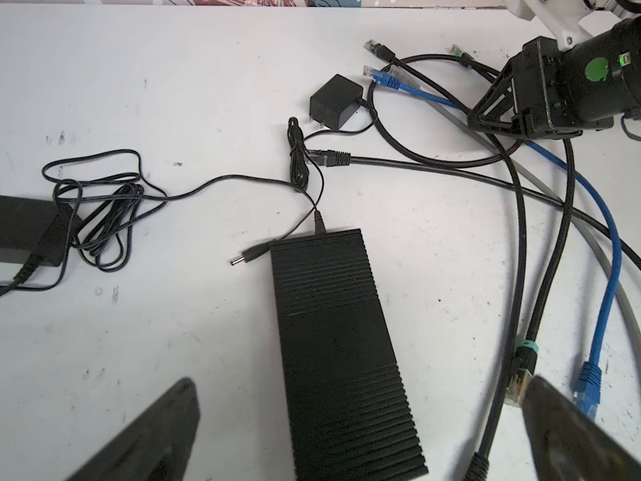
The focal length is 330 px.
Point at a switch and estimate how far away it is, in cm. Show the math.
Location: (327, 312)
Endpoints: (284, 378), (394, 353)
Size in pixels = √((394 - 284)² + (378 - 353)²) = 113 px
Actual size ≈ 6.5 cm
Depth = focal length · actual size / size in pixels = 330 · 6.5 / 113 = 19.0 cm
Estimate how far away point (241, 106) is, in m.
0.337
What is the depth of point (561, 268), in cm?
28.7
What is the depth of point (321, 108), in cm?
32.6
